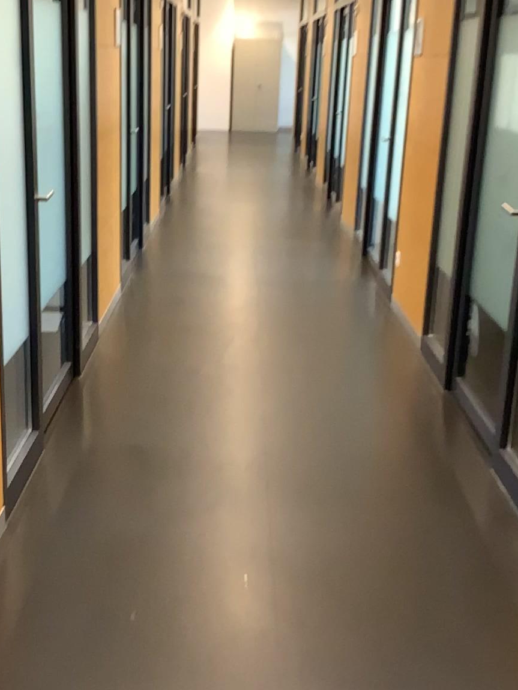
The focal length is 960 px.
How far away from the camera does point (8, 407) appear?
3494 millimetres

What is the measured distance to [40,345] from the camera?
12.4ft

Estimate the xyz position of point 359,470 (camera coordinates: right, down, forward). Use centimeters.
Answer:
(39, 49, 377)

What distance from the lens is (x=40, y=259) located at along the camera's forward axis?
3.68 m

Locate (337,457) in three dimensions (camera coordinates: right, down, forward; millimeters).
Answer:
(312, 450, 3874)

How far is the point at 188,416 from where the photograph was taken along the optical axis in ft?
13.7

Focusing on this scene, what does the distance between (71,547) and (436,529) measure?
124 cm

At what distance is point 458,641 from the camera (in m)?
2.71

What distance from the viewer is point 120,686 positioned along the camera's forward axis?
95.8 inches

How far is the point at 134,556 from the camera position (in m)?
3.07

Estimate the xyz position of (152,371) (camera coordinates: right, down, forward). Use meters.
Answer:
(-0.52, 0.13, 4.65)

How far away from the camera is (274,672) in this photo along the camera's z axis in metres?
2.53

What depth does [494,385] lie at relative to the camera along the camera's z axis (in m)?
3.74
